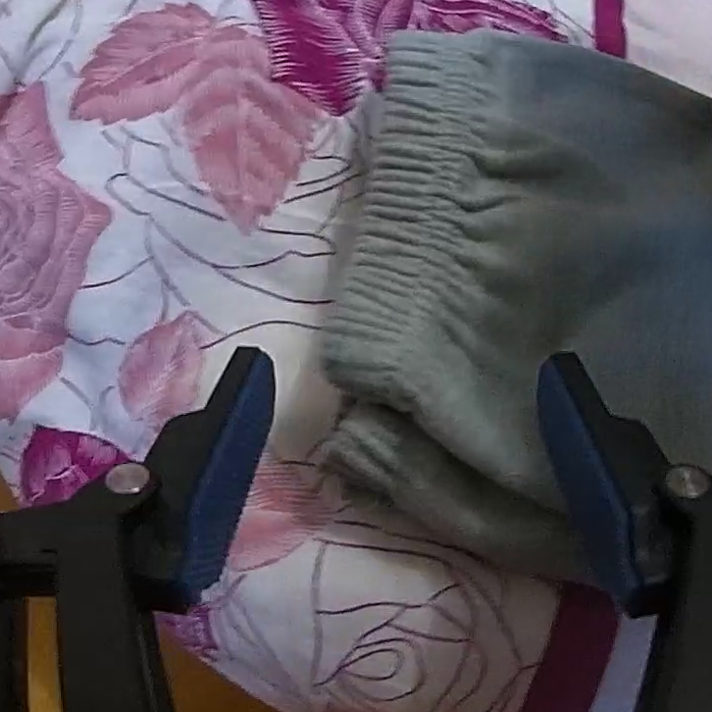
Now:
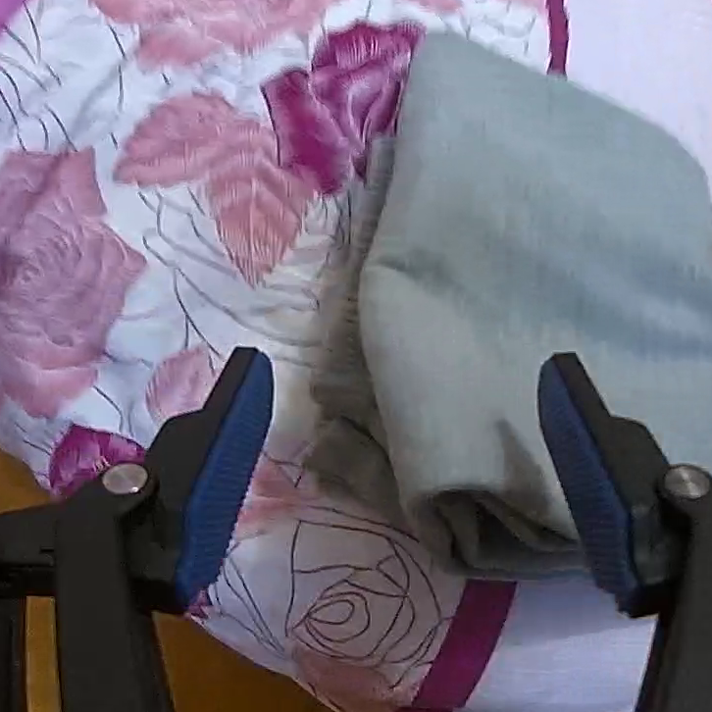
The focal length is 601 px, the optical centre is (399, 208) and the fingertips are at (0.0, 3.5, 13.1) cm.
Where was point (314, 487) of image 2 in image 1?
[338, 496]
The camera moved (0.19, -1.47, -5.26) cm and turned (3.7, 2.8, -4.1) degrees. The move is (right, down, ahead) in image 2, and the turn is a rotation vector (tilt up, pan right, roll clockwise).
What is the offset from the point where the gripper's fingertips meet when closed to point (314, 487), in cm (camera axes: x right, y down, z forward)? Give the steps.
Same point in image 1: (338, 496)
Lens distortion: too large to triangulate
Estimated depth ≈ 18.1 cm
Right of the camera ≈ -2.8 cm
Down from the camera ≈ 9.2 cm
Offset = (right, down, depth) - fingertips = (-2.8, 9.2, 18.1) - (0.0, 3.5, 13.1) = (-2.8, 5.7, 5.0) cm
Between the fingers? no
